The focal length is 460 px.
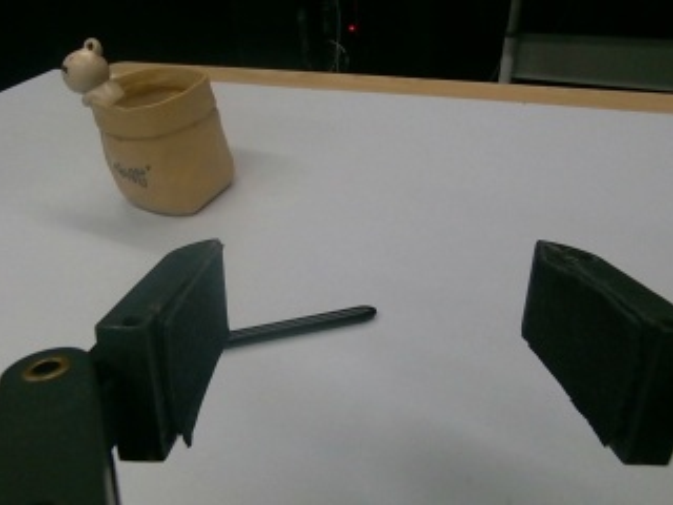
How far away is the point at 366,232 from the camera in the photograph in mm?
272

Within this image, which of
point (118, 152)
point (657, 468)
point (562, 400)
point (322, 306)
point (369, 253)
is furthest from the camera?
point (118, 152)

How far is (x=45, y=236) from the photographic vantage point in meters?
0.305

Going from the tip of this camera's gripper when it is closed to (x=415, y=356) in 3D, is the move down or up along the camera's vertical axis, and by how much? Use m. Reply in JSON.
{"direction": "down", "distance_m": 0.039}

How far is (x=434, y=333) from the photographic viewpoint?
20.8 centimetres

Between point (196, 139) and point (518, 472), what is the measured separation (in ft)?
0.795

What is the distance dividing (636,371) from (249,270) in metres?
0.214

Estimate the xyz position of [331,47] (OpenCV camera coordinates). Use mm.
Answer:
(-22, -850, 1890)

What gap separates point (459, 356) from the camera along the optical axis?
19.6cm

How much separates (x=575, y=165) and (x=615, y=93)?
0.605 feet

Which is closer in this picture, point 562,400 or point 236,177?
point 562,400

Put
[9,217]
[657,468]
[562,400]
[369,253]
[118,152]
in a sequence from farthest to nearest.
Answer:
[9,217], [118,152], [369,253], [562,400], [657,468]

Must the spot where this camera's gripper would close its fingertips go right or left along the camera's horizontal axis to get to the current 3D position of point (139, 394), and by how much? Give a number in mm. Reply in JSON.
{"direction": "left", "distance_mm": 39}

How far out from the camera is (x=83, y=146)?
41.2 cm

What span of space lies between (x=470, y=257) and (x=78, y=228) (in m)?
0.255

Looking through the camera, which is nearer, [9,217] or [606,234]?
[606,234]

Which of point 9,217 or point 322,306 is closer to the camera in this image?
point 322,306

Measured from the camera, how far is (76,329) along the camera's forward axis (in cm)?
23.6

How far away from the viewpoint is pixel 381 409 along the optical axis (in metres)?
0.182

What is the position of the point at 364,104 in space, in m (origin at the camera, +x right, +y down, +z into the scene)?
(0.026, -0.136, 0.418)

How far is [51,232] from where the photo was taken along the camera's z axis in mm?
309

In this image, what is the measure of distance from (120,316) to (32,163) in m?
0.411

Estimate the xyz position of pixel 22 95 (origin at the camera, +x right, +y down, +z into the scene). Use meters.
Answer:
(-0.373, -0.186, 0.537)

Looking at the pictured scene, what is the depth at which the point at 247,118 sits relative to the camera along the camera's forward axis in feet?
1.380

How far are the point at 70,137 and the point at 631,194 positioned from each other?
46.1 cm

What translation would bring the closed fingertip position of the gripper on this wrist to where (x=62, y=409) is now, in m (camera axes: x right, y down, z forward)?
(-0.043, 0.013, -0.055)

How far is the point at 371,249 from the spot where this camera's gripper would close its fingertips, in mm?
147
